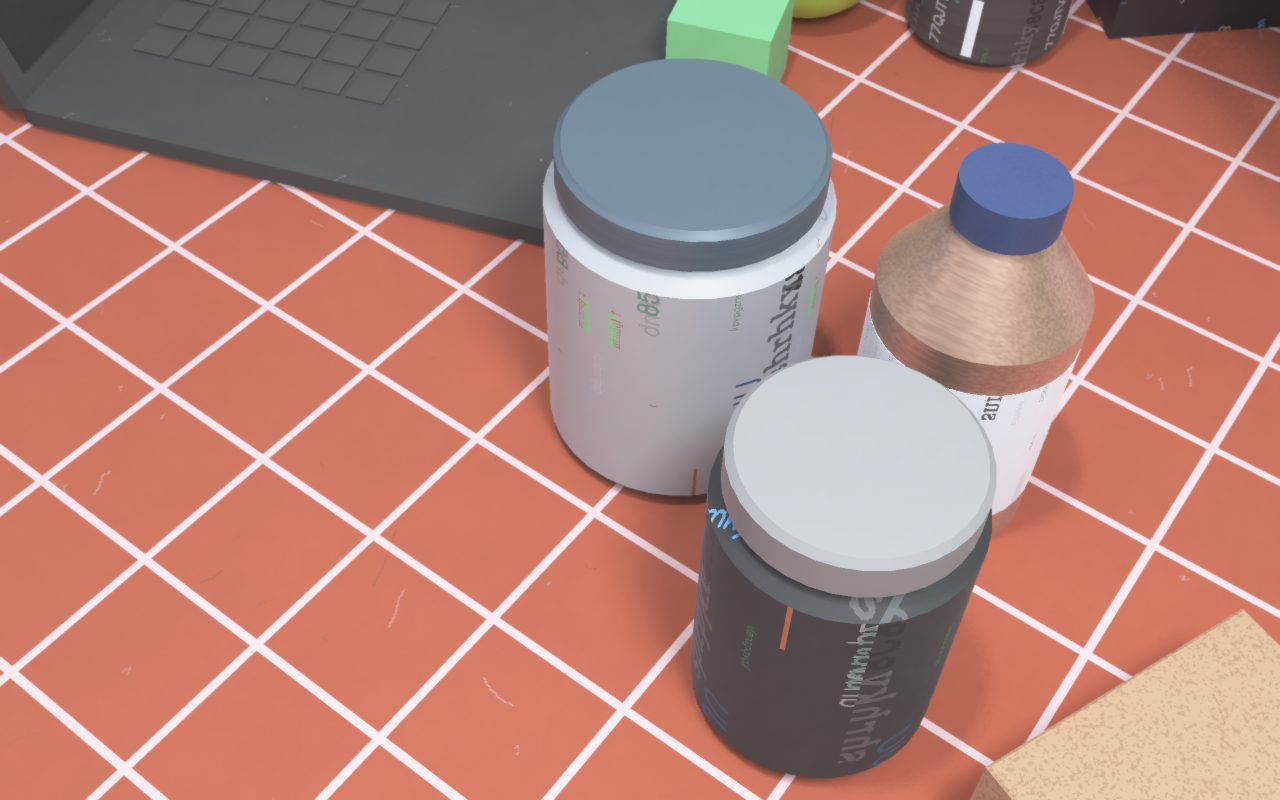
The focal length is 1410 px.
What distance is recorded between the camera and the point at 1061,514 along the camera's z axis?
455mm

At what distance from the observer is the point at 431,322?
0.503 metres

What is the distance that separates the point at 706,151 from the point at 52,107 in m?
0.304

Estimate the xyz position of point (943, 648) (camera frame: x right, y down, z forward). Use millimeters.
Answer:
(77, 63, 356)

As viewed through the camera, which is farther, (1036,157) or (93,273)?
(93,273)

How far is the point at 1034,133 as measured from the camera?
579 millimetres

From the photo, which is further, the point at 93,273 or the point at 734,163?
the point at 93,273

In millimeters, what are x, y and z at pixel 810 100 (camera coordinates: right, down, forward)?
(71, -125, 590)

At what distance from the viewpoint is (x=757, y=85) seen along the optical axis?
40.8cm

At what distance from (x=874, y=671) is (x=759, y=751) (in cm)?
5.7

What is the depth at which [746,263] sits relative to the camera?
0.378m

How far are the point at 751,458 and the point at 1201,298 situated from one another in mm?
267

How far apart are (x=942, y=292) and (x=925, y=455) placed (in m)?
0.063

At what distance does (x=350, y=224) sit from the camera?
21.04 inches

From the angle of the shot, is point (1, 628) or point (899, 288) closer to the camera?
point (899, 288)

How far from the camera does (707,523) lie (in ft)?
1.146

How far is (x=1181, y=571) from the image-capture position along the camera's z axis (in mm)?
442
